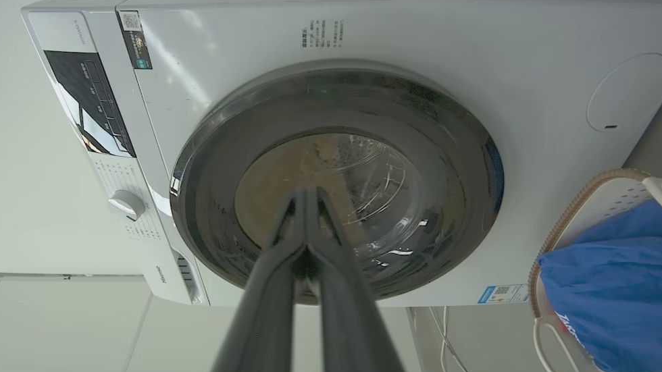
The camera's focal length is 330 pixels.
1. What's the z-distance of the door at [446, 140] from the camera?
0.428 meters.
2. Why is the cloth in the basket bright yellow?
It isn't yellow; it's blue.
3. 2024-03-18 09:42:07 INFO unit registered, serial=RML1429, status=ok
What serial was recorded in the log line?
RML1429
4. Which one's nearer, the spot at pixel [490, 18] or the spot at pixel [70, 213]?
The spot at pixel [490, 18].
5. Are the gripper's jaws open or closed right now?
They look closed.
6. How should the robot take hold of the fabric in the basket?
Pinch a loose fold and lift gently.
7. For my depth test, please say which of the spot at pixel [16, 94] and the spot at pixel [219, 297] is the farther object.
The spot at pixel [16, 94].
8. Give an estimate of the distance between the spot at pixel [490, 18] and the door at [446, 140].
0.142 meters.
